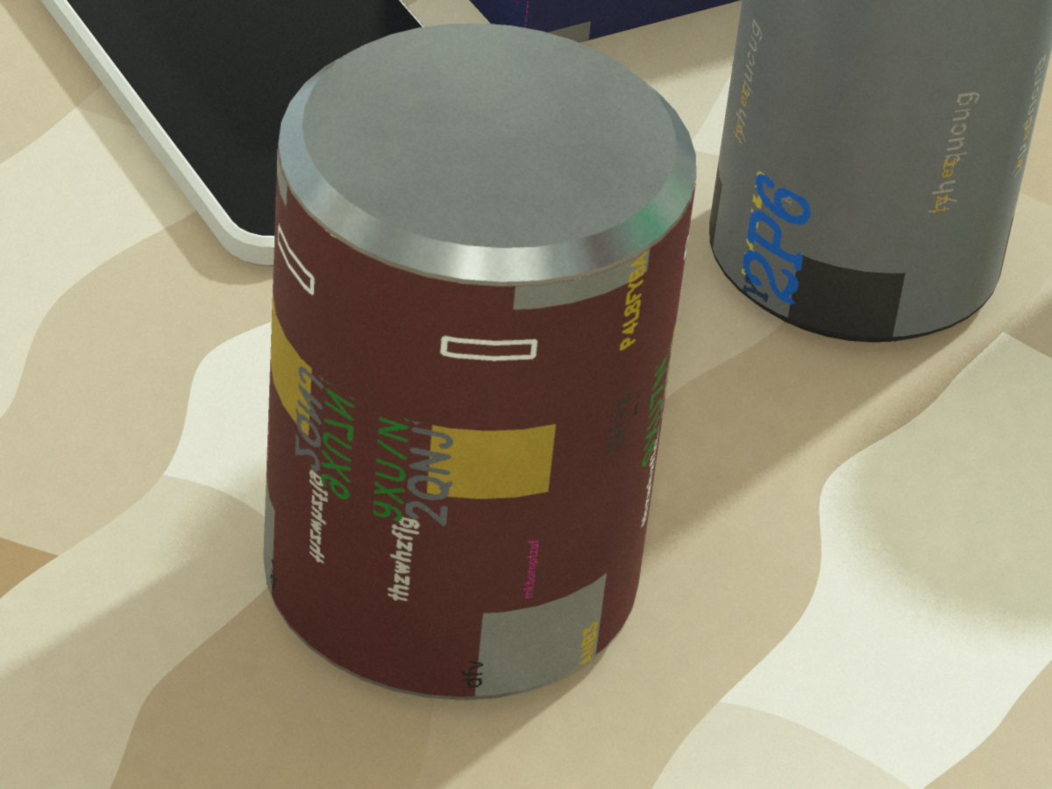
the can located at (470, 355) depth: 0.548 metres.
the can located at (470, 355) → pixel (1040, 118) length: 0.264 metres.
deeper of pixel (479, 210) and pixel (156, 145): Pixel (156, 145).
